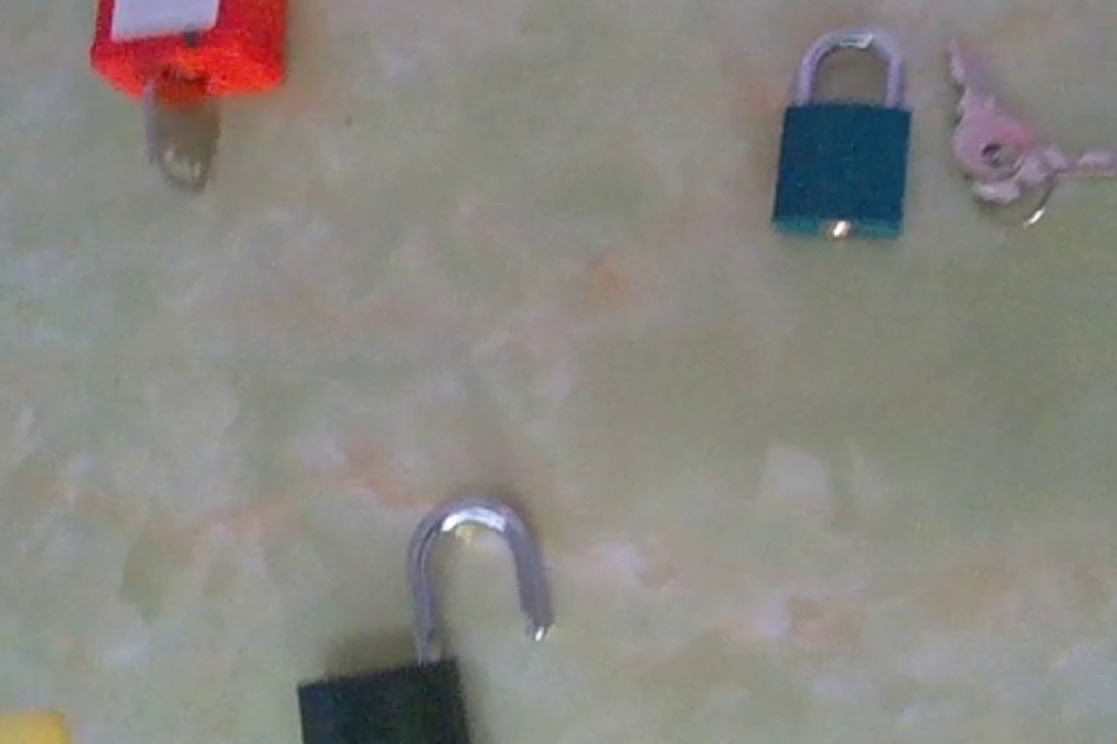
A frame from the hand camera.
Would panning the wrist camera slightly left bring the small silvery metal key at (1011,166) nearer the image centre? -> no
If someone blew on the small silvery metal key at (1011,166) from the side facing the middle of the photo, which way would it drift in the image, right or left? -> right
